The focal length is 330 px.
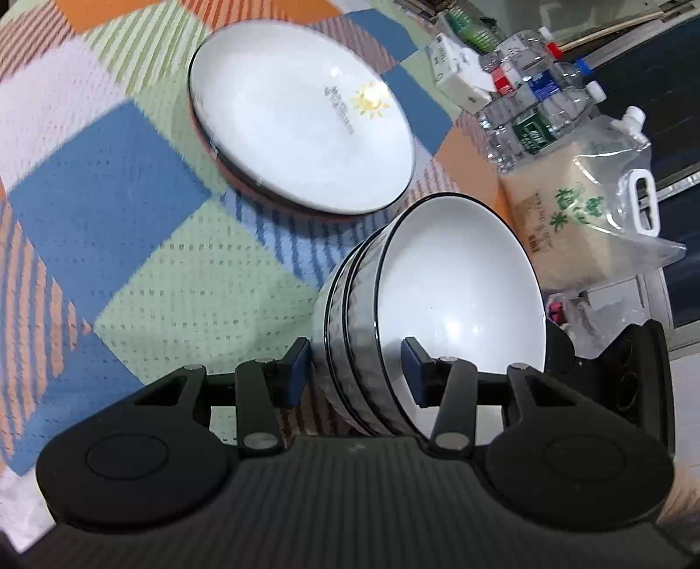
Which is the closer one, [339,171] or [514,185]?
[339,171]

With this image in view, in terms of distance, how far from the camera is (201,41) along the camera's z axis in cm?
23.7

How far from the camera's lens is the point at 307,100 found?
259 millimetres

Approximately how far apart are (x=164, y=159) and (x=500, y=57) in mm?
584

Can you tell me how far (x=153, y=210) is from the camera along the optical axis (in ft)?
0.608

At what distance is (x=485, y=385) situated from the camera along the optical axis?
89mm

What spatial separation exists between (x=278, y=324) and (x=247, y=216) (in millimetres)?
79

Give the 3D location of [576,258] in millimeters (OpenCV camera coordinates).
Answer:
(296, -16, 362)

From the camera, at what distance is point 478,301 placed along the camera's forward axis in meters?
0.179

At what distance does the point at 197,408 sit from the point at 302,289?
0.533ft

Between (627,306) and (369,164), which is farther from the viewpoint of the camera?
(627,306)

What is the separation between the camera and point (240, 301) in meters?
0.206

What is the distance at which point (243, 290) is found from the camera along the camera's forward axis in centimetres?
20.9

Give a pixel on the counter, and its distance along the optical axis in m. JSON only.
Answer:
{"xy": [110, 210], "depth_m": 0.167}

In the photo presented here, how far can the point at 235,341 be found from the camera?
19.6 centimetres

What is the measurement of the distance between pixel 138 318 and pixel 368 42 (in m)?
0.457

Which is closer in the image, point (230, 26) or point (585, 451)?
point (585, 451)

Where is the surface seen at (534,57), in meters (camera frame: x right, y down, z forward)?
(0.307, -0.362, 0.403)
